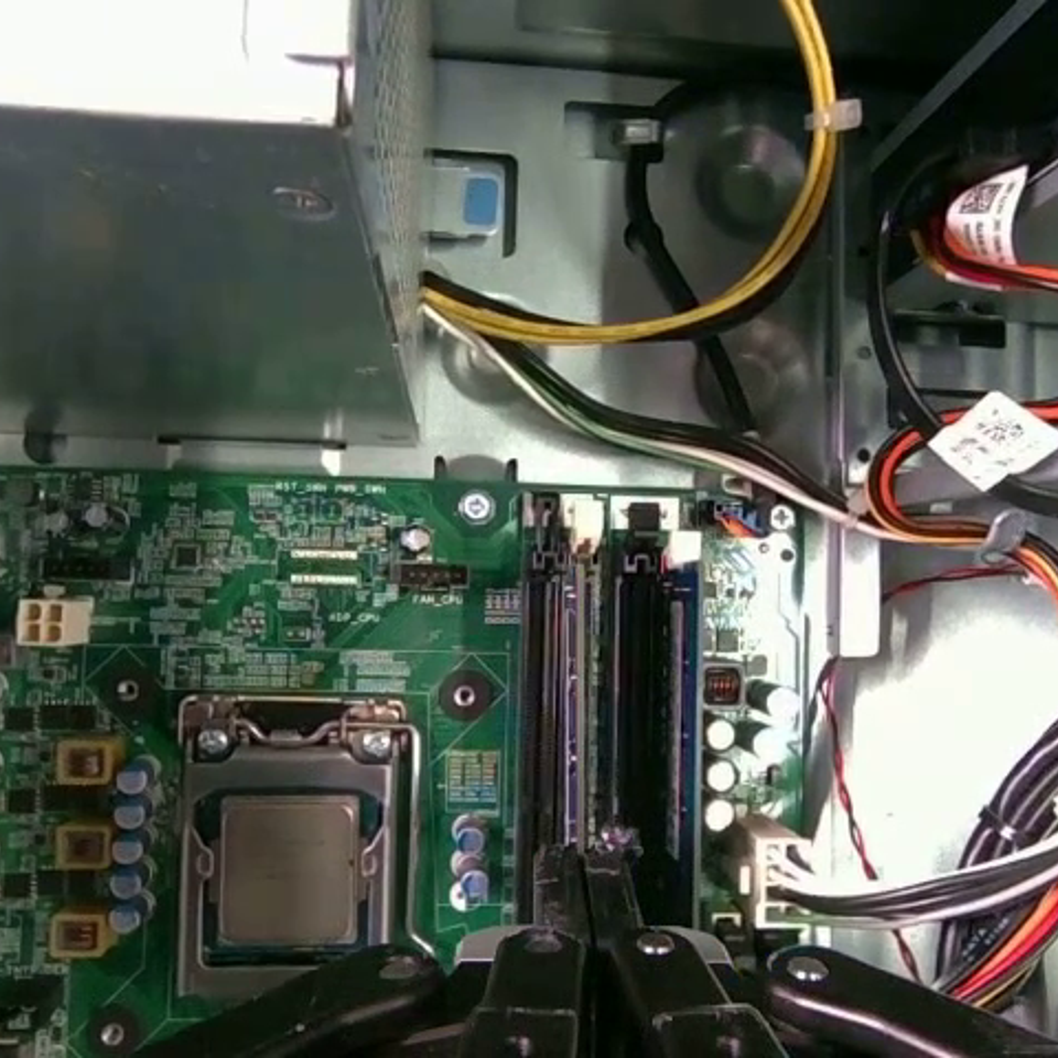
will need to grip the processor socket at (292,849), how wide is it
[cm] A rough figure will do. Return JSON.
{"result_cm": 3}

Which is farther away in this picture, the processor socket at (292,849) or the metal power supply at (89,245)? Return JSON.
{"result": "processor socket"}

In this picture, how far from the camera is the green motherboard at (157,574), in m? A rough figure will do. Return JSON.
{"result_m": 0.20}

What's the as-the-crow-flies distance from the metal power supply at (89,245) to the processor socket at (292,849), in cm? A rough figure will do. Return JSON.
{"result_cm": 14}

